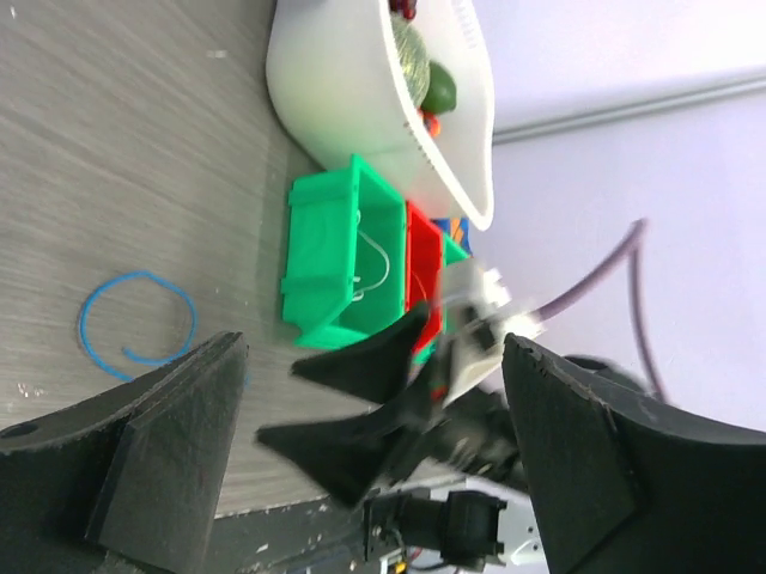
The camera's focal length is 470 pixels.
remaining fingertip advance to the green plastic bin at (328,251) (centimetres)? about 22.0 centimetres
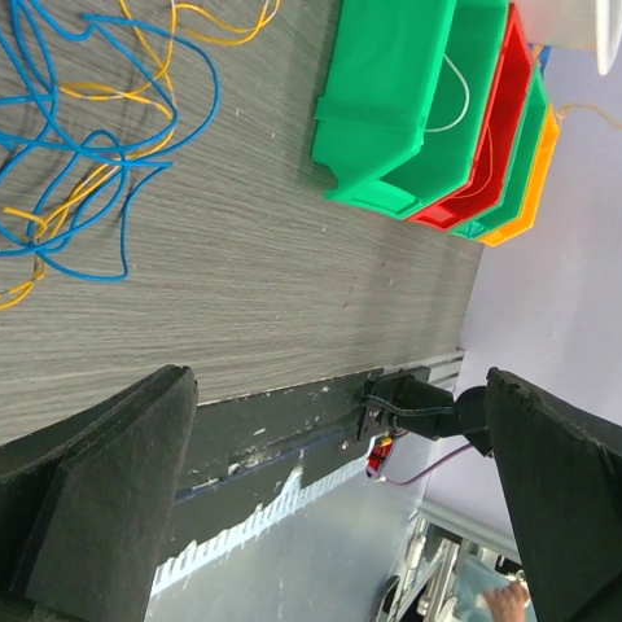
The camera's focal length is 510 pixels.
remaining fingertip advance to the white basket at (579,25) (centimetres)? about 31.7 centimetres
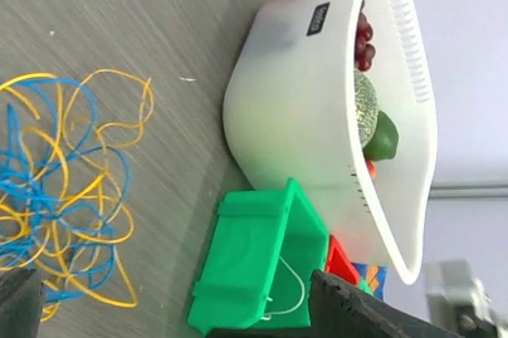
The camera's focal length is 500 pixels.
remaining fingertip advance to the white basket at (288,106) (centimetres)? about 28.8 centimetres
